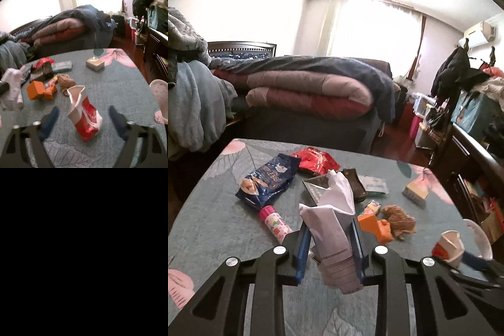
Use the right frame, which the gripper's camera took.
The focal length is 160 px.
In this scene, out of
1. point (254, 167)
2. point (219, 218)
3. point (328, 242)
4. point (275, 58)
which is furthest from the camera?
point (275, 58)

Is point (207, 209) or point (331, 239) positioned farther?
point (207, 209)

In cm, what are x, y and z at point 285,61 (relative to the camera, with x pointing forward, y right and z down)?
(55.0, -20.9, -45.6)

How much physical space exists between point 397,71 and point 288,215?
3.104m

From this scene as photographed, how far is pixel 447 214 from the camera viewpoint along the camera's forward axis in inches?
11.30

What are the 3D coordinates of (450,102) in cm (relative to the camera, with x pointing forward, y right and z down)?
(127.1, 121.1, -71.5)

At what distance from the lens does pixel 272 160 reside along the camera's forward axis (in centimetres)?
29.4

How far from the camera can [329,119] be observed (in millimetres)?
566

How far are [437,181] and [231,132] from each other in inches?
32.16

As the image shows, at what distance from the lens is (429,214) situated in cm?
27.6

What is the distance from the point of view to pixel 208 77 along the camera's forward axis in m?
0.393

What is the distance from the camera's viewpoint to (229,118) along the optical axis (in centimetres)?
59.4

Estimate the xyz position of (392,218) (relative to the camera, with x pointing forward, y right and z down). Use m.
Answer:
(0.222, 0.087, 0.075)

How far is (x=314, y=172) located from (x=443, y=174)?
1221mm

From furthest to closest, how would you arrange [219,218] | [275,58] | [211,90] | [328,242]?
[275,58]
[211,90]
[219,218]
[328,242]

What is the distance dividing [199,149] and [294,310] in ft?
1.745

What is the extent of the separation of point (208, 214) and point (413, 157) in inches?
77.64

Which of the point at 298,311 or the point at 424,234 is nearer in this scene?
the point at 298,311

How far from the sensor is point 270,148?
1.137 ft

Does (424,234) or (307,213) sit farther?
(424,234)

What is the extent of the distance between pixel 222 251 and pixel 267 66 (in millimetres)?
721

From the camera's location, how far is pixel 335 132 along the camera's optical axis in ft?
1.898

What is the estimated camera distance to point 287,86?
1.842ft
